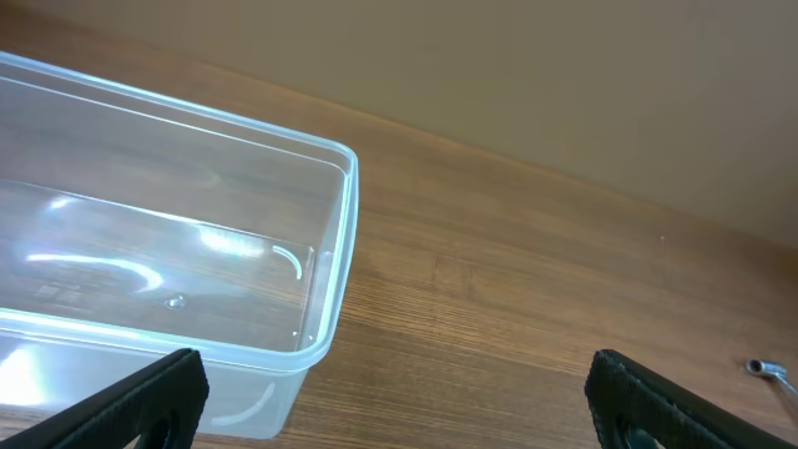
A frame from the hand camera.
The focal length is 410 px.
Estimate the distance between the fingertips and the container at x=178, y=205. [m]
0.293 m in a straight line.

